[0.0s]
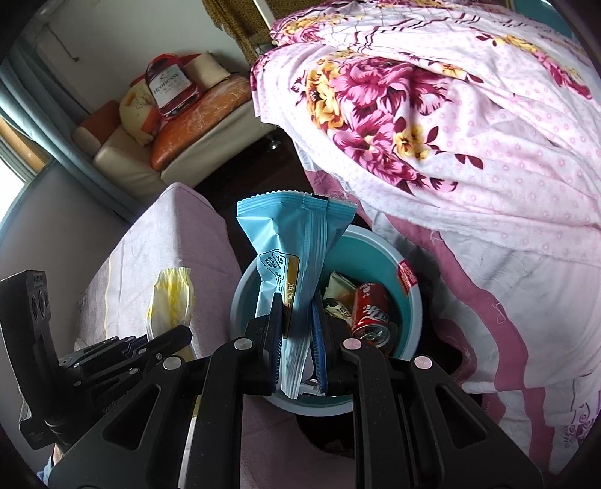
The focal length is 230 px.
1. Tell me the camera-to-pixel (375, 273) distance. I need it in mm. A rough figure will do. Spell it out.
Three hundred forty-one millimetres.
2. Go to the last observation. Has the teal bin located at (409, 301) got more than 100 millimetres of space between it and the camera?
Yes.
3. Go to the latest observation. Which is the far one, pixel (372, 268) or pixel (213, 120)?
Pixel (213, 120).
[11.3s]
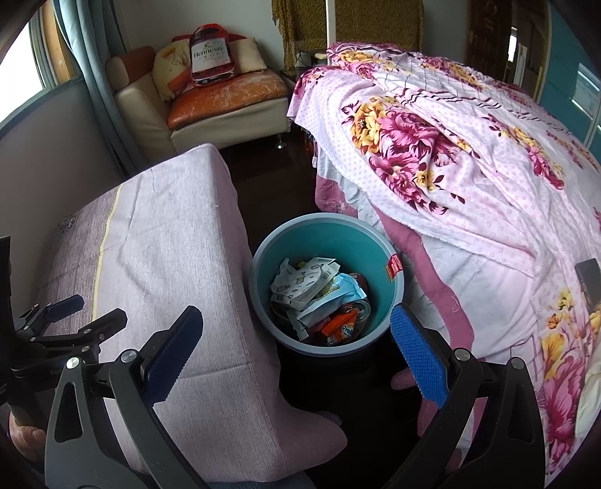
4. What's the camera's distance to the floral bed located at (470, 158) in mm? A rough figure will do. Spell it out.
Two hundred sixty-five millimetres.
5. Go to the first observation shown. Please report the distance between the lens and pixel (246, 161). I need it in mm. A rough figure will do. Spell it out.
One thousand two hundred eighty-eight millimetres.
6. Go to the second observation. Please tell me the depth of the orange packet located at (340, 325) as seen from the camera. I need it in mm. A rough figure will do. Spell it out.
Three hundred sixty-two millimetres.
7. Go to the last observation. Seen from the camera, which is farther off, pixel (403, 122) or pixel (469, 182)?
Pixel (403, 122).
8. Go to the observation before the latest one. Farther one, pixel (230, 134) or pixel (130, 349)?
Pixel (230, 134).
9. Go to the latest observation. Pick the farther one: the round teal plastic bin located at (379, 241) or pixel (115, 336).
The round teal plastic bin located at (379, 241).
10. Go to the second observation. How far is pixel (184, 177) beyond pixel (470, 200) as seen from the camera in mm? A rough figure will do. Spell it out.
One hundred ninety-seven millimetres.
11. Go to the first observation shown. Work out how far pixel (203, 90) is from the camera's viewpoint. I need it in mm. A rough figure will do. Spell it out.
One thousand fifty millimetres.
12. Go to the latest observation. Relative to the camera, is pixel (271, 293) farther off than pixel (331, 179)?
No.
